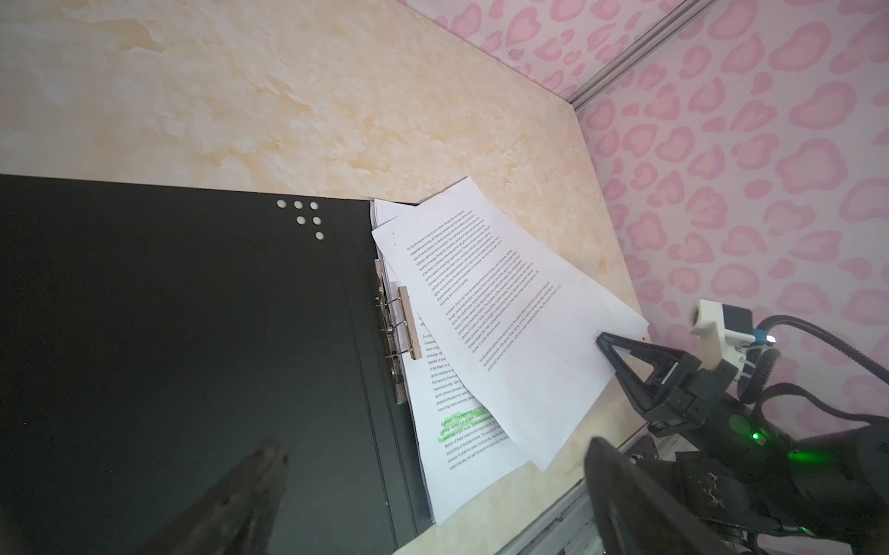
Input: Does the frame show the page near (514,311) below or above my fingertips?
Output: above
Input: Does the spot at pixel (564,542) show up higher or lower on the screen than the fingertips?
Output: lower
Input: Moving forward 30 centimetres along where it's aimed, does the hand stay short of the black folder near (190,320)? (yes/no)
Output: no
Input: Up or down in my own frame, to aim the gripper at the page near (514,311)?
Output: down
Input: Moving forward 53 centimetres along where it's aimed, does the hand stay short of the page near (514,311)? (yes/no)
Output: no
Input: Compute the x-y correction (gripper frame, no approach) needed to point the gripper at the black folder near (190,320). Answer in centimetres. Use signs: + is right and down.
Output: (-17.2, 3.8)
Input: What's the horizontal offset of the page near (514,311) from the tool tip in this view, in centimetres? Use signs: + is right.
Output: 11.2
